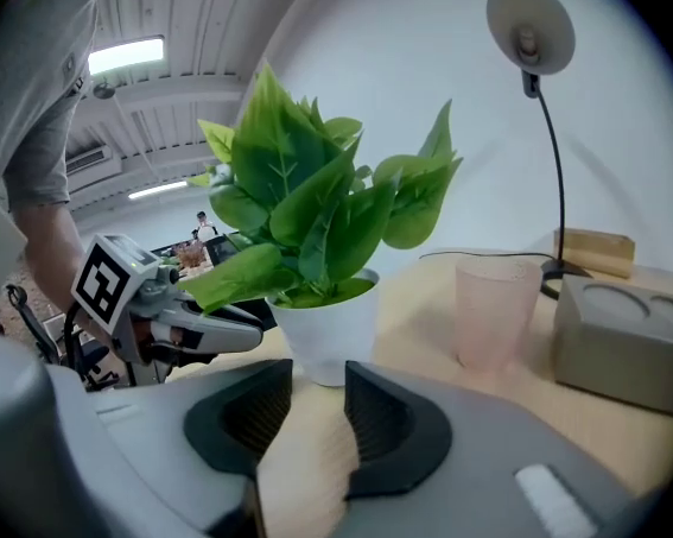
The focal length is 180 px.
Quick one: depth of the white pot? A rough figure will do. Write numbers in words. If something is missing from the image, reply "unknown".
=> Thirteen centimetres
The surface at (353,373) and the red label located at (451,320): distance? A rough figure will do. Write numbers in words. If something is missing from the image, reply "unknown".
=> unknown
